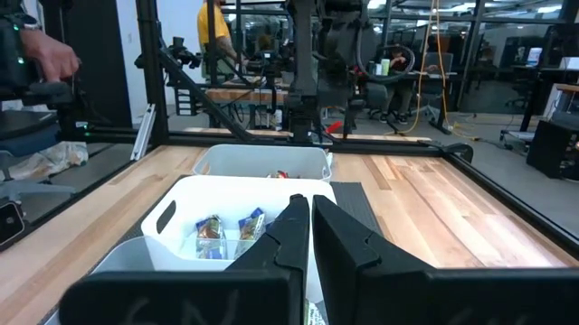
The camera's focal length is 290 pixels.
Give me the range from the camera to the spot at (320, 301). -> ~296 mm.
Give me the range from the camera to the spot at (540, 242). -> ~410 mm.
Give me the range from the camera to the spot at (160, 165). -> ~633 mm.
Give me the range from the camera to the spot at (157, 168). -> ~617 mm.
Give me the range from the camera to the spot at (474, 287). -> ~35 mm.
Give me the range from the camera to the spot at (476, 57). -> ~4019 mm.
